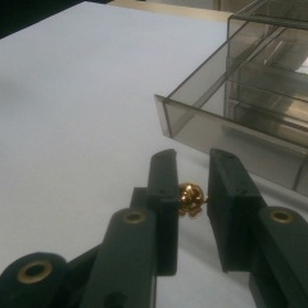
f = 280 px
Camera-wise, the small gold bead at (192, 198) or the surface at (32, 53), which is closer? The small gold bead at (192, 198)
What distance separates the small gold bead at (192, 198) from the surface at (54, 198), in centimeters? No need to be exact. 17 centimeters
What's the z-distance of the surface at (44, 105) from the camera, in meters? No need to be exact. 0.34 meters
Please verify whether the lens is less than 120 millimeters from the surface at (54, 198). No
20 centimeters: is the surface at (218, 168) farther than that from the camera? No
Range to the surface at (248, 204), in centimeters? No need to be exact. 7 centimeters
